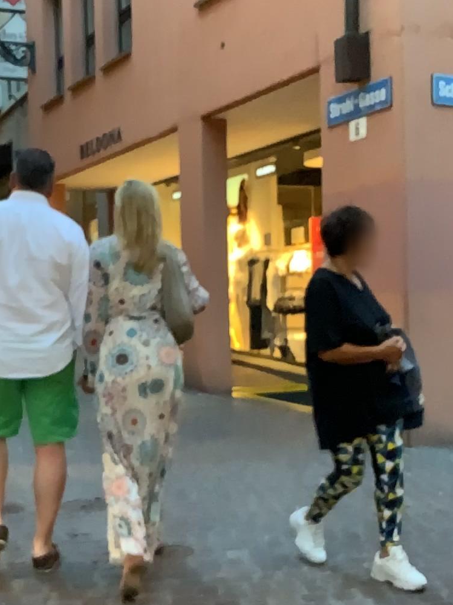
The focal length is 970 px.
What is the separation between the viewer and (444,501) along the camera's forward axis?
16.0 feet

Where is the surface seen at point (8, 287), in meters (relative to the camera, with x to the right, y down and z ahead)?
(-0.89, -0.06, 3.94)

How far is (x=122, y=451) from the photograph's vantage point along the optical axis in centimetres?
398

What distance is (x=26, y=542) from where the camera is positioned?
13.3ft

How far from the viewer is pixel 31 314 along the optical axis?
3.95 m

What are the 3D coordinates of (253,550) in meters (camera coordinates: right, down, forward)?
(0.12, 1.07, 4.20)

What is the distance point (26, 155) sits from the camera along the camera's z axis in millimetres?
4118

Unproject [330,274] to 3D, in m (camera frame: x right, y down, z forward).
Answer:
(0.41, -0.11, 3.88)

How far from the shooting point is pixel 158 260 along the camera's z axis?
4.06 meters

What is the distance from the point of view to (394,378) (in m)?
3.87

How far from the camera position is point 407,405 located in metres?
3.91

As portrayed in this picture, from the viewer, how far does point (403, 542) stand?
4247 mm

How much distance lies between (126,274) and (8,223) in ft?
1.73
